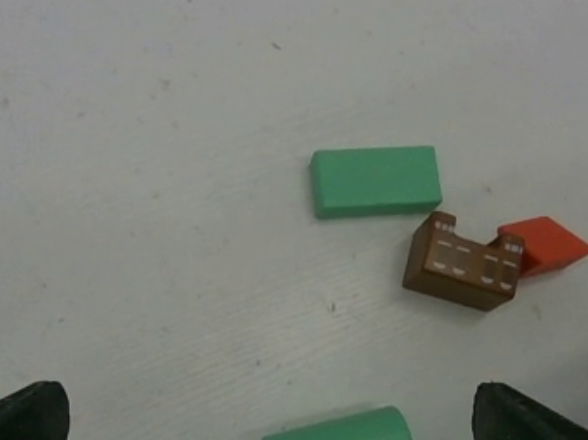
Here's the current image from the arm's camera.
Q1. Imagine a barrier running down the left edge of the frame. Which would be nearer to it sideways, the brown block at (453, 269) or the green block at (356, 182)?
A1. the green block

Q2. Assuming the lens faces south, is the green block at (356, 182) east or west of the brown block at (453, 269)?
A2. east

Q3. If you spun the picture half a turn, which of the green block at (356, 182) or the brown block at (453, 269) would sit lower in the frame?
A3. the green block

